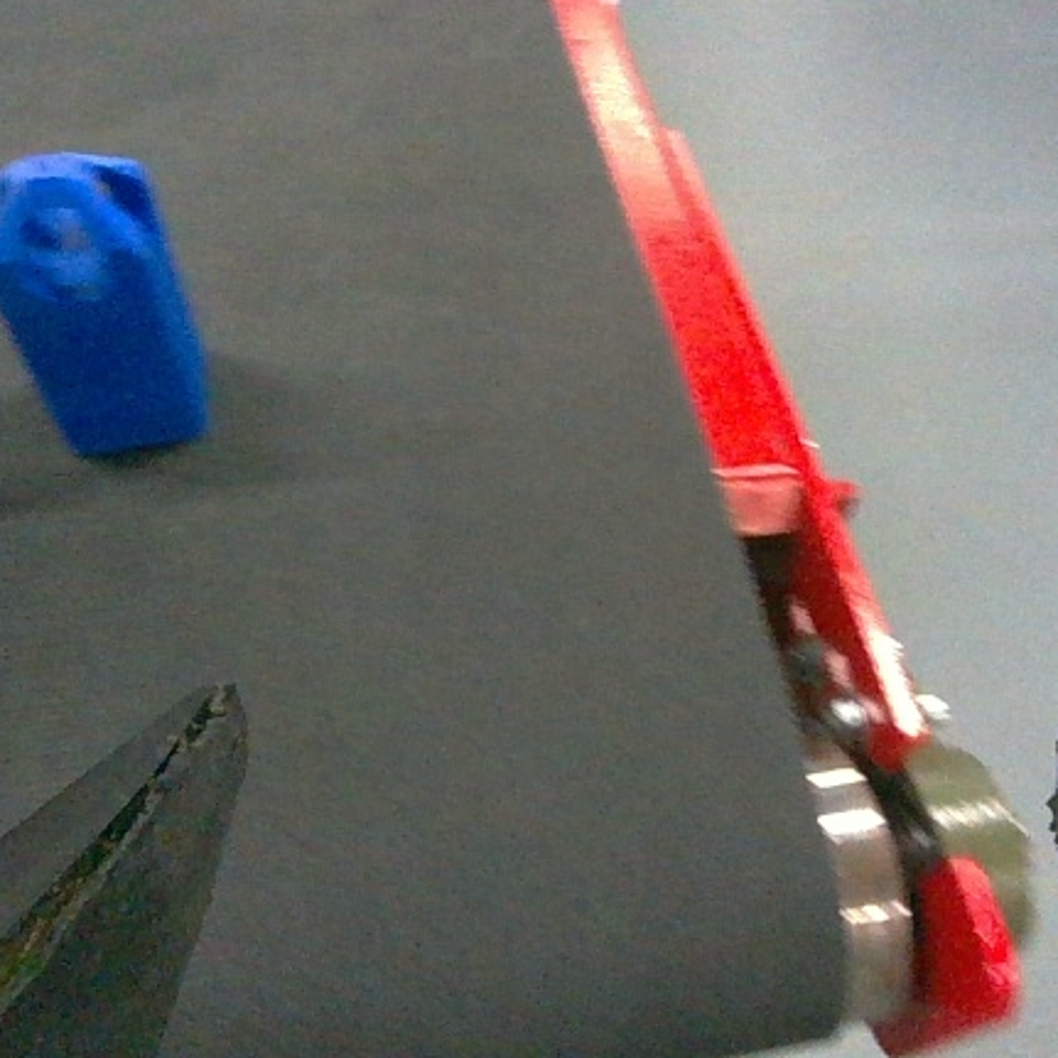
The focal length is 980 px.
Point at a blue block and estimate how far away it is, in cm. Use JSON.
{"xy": [74, 258], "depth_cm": 28.2}
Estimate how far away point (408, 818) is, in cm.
26.3
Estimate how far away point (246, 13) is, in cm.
53.2
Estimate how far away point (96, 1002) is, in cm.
7.4
